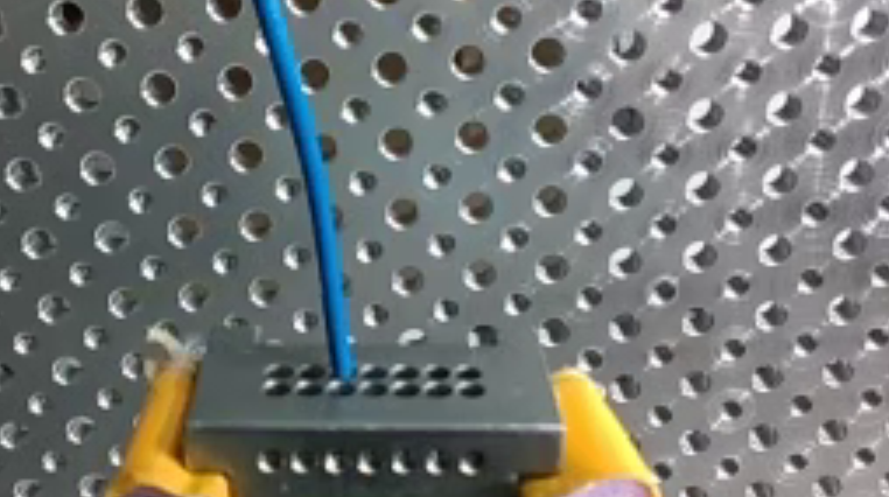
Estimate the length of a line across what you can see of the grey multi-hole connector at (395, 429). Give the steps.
Real span ≈ 4.4 cm
Opposite edges: (190, 423), (561, 435)
Apparent span = √((561 − 190)² + (435 − 423)²) = 371 px
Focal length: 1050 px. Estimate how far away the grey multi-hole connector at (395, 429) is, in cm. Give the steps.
Depth = focal length × real span / apparent span = 1050 × 4.4 / 371 = 12.5 cm
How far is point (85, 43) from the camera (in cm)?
26.8
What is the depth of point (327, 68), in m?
0.27
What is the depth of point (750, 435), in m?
0.32
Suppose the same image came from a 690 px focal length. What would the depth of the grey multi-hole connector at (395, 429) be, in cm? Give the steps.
Depth = focal length × real span / apparent span = 690 × 4.4 / 371 = 8.2 cm
